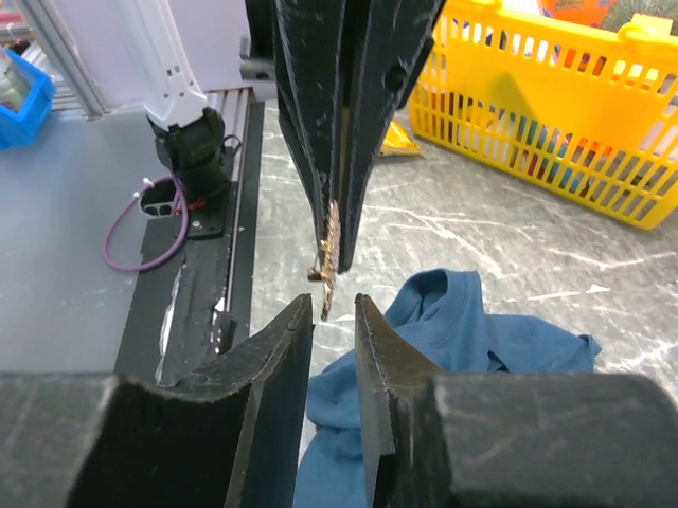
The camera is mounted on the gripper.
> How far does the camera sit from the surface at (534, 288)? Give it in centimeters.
50.0 cm
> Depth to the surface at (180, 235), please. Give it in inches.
22.5 in
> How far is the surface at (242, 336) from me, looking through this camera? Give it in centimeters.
48.9 cm
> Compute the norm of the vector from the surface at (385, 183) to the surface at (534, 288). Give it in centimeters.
26.1 cm
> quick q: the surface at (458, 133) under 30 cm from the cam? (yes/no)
no
